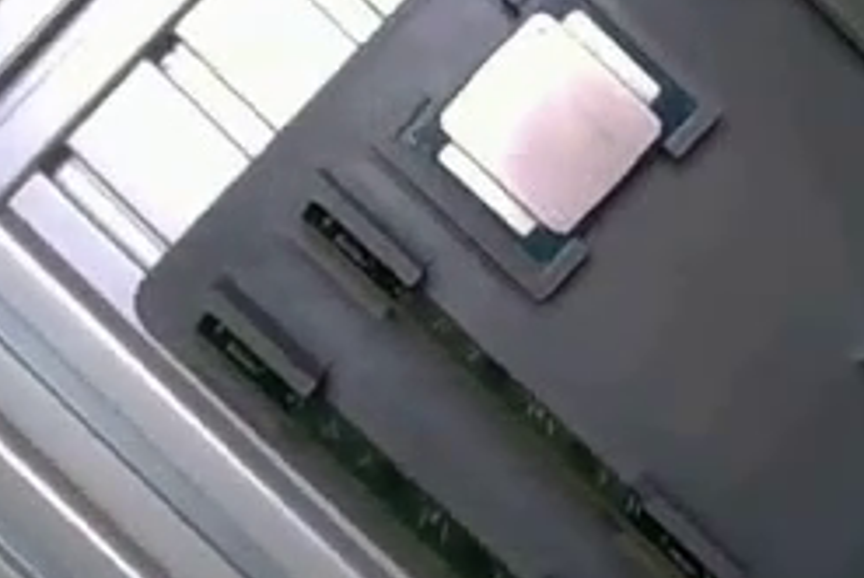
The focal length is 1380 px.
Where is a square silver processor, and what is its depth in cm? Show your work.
Pixel: (547, 117)
Edges: (489, 58), (621, 179)
Size in pixels = √((621 − 489)² + (179 − 58)²) = 179 px
Real size ≈ 4.2 cm
Distance from the camera = focal length × real size / size in pixels = 1380 × 4.2 / 179 = 32.4 cm
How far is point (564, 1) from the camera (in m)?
0.328
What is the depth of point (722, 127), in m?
0.338
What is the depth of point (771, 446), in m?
0.341
